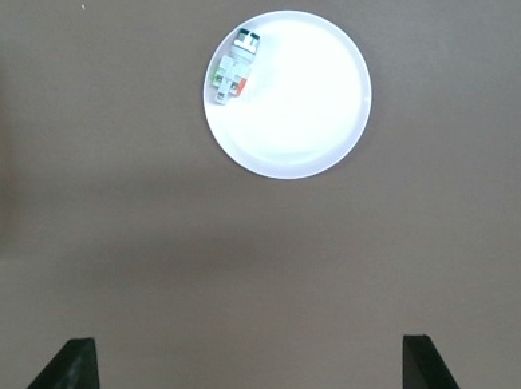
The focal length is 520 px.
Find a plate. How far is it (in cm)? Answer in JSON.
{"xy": [298, 116], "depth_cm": 58.4}
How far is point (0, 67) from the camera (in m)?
0.59
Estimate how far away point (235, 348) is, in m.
0.62
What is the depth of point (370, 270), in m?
0.60
